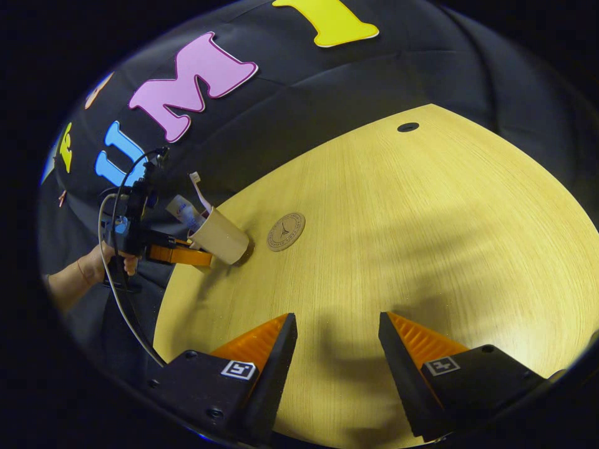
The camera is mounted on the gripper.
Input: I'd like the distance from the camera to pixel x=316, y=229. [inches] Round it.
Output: about 13 inches
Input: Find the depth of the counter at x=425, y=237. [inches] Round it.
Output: about 7 inches
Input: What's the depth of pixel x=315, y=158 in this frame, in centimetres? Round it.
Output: about 52 centimetres
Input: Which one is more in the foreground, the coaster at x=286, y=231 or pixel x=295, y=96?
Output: the coaster at x=286, y=231
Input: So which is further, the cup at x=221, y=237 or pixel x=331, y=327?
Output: the cup at x=221, y=237
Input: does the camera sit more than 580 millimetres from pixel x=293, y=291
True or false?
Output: false
